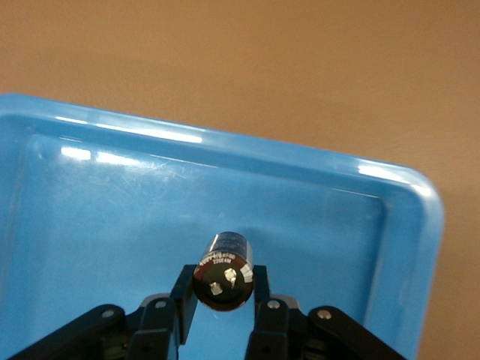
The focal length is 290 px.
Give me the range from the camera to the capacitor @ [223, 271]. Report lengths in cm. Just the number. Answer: 14.1
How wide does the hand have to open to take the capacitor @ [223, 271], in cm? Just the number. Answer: 2.9
